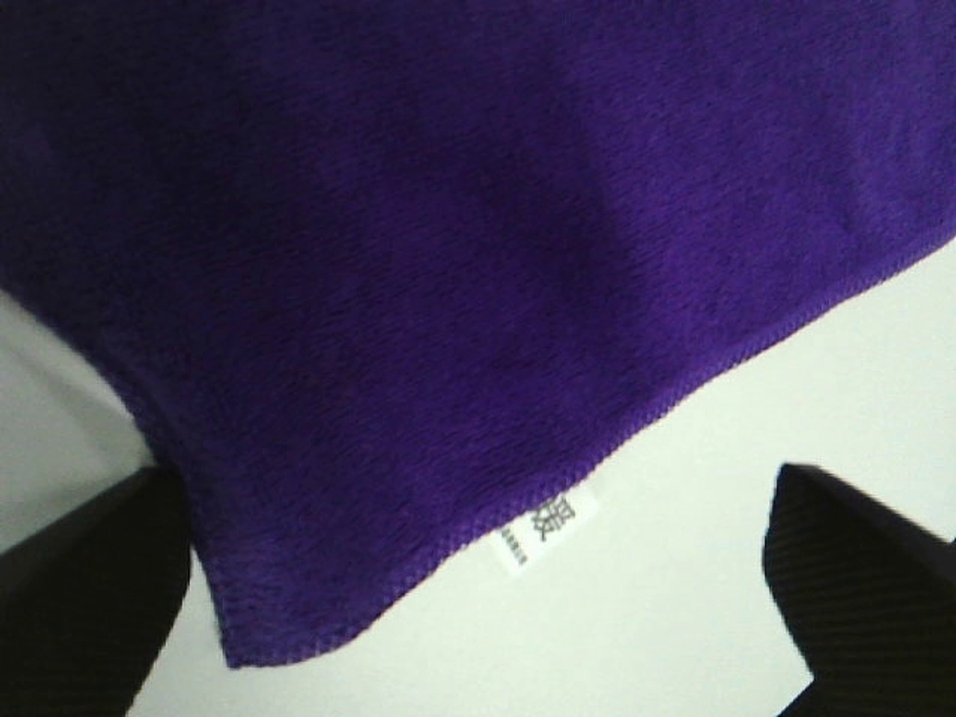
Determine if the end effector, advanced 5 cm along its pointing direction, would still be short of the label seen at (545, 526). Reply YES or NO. NO.
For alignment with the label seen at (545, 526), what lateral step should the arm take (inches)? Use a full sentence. In the left-right direction, the label seen at (545, 526) is displaced from the claw by 0.6 in to the right.
